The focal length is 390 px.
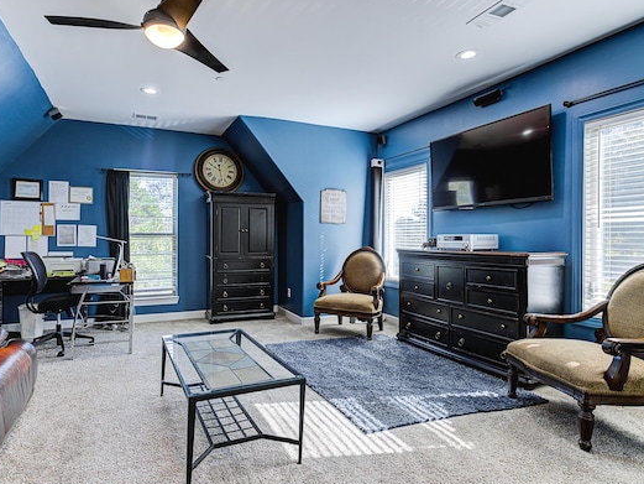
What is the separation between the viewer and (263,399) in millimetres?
2689

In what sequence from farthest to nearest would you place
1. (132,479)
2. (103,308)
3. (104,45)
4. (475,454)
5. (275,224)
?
(275,224) → (103,308) → (104,45) → (475,454) → (132,479)

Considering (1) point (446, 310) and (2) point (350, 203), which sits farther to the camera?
(2) point (350, 203)

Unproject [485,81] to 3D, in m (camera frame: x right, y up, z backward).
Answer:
(1.51, 1.50, -3.71)

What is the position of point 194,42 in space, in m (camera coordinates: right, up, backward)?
(-0.78, 1.21, -2.30)

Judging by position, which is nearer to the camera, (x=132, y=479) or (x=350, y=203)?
(x=132, y=479)

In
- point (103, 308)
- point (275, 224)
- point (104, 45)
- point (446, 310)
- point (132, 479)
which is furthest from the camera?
point (275, 224)

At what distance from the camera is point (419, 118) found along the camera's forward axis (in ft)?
15.6

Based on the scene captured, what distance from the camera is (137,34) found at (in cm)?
267

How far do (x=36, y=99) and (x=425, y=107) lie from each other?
4.01m

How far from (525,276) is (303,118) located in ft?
10.1

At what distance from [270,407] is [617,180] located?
2.95m

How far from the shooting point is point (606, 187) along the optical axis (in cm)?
301

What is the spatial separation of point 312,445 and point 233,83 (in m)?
3.09

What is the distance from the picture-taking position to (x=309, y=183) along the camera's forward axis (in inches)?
198

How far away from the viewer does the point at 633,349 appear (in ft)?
7.02

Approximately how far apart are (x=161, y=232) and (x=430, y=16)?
4060mm

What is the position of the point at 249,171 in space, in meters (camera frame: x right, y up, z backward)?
(-1.07, 1.03, -5.57)

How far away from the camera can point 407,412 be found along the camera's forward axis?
2550 mm

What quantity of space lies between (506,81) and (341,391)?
3138 millimetres

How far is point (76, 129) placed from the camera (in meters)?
4.59

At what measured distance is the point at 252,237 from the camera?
17.0 ft
